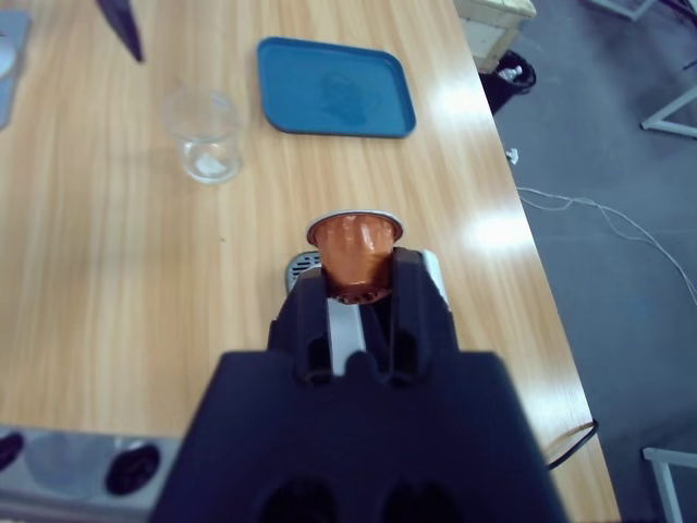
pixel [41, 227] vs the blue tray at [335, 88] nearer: pixel [41, 227]
